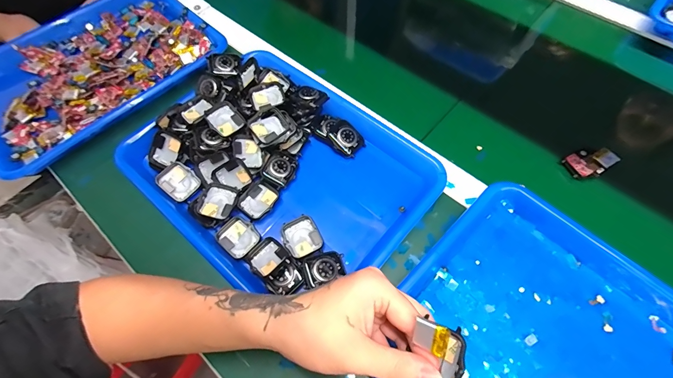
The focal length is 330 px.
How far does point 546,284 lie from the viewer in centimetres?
32.8

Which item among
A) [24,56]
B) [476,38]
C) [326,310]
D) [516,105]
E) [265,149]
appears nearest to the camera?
[326,310]

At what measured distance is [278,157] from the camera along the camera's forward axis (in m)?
0.390

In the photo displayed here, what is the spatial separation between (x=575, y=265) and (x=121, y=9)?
0.730m

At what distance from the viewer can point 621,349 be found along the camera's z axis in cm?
30.3

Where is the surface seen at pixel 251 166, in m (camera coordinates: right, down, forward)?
(-0.102, -0.027, 0.391)

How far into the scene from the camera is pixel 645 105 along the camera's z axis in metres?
0.867

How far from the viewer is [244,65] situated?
0.435 meters

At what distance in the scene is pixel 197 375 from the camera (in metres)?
0.845

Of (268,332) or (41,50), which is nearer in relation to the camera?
(268,332)

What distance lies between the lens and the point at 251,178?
0.384m

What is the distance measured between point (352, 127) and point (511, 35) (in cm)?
46.4

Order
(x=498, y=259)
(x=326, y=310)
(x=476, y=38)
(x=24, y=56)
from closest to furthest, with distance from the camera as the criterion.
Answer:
(x=326, y=310)
(x=498, y=259)
(x=24, y=56)
(x=476, y=38)

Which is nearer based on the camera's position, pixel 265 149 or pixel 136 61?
pixel 265 149

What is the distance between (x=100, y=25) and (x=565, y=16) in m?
0.790

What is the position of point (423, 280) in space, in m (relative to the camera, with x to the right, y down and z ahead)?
(0.087, 0.091, 0.323)

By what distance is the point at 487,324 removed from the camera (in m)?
0.313

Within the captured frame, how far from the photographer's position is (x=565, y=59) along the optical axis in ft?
2.721

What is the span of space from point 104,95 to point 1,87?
0.638 feet

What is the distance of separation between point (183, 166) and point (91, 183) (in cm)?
12.9

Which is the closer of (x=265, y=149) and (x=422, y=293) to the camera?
(x=422, y=293)

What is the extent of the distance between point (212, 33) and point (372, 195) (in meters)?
0.349

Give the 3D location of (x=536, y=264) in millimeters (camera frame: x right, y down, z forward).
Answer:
(208, 78, 338)
